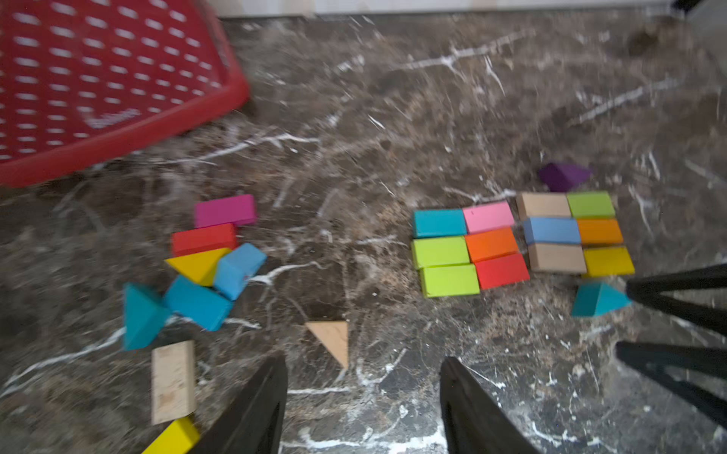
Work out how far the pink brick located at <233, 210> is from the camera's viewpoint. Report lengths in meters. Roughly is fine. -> Depth: 0.28 meters.
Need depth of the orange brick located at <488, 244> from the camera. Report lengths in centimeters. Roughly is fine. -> The depth is 30 centimeters.
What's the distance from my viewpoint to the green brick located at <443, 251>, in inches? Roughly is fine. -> 11 inches, roughly.
